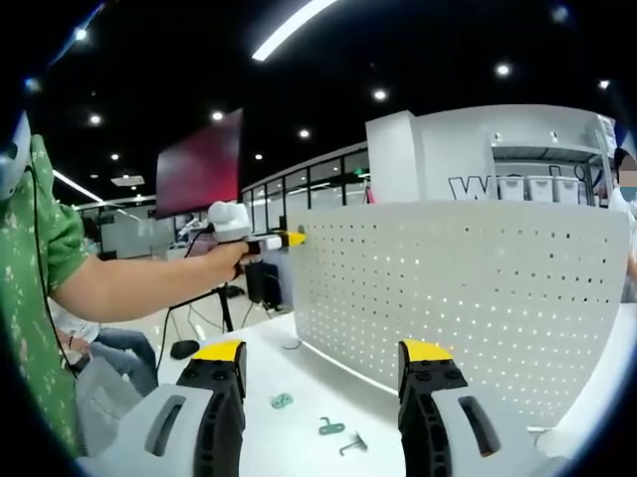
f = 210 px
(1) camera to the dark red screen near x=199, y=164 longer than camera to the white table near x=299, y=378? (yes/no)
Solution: Yes
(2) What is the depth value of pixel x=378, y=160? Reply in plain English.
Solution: Looking through the camera, pixel x=378, y=160 is about 2.63 m away.
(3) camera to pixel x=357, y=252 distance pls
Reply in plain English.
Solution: In camera coordinates, pixel x=357, y=252 has a depth of 0.38 m.
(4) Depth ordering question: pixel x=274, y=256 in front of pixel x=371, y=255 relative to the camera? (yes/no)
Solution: No
